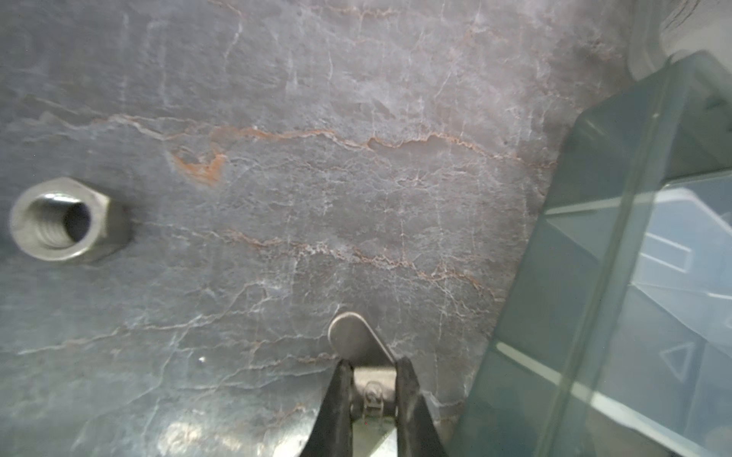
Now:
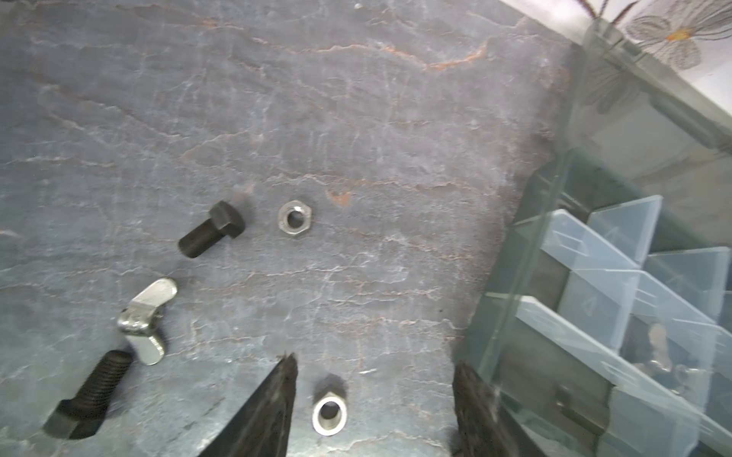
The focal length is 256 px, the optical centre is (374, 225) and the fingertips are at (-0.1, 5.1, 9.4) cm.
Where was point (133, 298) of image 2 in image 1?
out of view
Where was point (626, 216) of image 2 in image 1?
out of view
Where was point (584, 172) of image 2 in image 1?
[694, 110]
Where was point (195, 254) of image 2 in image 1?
out of view
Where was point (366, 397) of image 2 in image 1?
out of view
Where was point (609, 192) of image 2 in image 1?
[713, 149]
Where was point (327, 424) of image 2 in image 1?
out of view
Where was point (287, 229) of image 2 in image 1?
[47, 246]
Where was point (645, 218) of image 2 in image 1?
out of view
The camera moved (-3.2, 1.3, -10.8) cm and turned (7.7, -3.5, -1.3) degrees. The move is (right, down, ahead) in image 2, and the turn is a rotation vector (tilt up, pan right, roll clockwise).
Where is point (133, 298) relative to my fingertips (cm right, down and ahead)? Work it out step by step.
Match in image 1: out of view, so can't triangulate
Depth ≈ 17.7 cm
Right of the camera ≈ -16.7 cm
Down from the camera ≈ 4.7 cm
Offset = (right, down, depth) − fingertips = (-16.7, 4.7, 17.7) − (-0.1, 5.1, 9.4) = (-16.6, -0.4, 8.3) cm
Between the fingers? no
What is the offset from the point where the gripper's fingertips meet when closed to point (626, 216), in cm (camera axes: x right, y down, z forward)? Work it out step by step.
Match in image 1: out of view, so can't triangulate
Depth ≈ 21.4 cm
Right of the camera = (x − centre x) × depth / focal length = (626 − 374) × 21.4 / 256 = 21.1 cm
Down from the camera = (y − centre y) × depth / focal length = (216 − 225) × 21.4 / 256 = -0.8 cm
Offset = (right, down, depth) − fingertips = (21.1, -0.8, 21.4) − (-0.1, 5.1, 9.4) = (21.2, -5.9, 12.0) cm
Between the fingers? no
